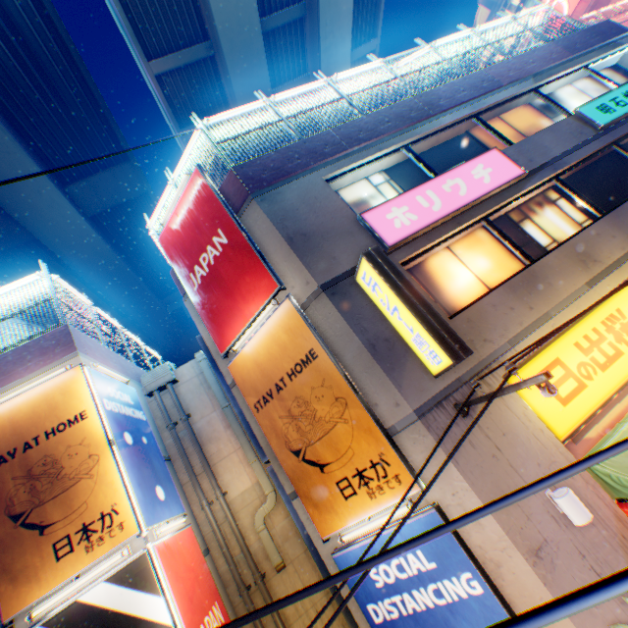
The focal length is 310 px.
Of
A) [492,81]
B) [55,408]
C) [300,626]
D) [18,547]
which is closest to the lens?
[18,547]

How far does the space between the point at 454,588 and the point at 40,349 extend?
10764 mm

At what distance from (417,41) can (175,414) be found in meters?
16.0

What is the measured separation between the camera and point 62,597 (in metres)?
6.17

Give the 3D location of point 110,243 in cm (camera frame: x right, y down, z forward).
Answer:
(-1427, -492, 2200)

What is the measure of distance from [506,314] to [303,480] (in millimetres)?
5458

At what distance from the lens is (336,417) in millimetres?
6160

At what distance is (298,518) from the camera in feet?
27.7

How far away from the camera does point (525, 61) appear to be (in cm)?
1062

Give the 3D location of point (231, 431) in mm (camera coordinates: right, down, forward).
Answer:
(-2919, 4128, 11055)

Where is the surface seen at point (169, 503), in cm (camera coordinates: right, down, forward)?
(-391, 513, 848)

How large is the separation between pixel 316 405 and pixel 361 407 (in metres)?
1.02

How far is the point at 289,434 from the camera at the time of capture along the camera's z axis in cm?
684

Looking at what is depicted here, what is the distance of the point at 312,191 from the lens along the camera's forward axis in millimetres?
7688

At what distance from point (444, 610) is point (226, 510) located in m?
6.79

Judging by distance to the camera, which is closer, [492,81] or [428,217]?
[428,217]

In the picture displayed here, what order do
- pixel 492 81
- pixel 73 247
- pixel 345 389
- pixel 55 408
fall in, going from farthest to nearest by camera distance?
pixel 73 247 → pixel 492 81 → pixel 55 408 → pixel 345 389

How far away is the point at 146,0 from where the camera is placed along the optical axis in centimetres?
1328

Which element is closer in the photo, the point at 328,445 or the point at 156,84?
the point at 328,445

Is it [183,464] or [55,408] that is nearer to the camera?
[55,408]

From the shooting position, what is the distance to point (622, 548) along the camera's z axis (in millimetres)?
4758

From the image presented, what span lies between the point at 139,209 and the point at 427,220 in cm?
2167

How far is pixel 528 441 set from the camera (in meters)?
5.38
